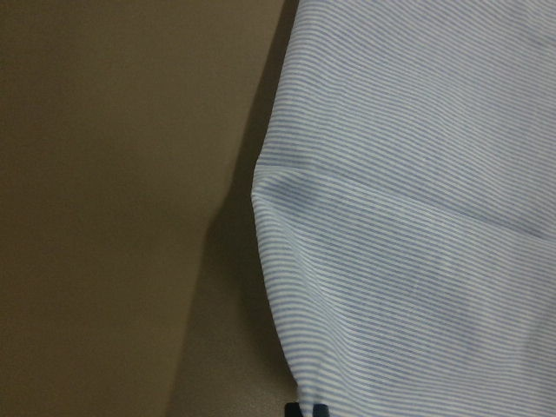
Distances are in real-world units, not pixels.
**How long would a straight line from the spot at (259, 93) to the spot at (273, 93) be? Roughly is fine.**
7 mm

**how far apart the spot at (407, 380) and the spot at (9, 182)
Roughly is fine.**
211 mm

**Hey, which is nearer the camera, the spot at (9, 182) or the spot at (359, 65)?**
The spot at (9, 182)

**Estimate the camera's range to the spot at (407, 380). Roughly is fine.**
204 mm

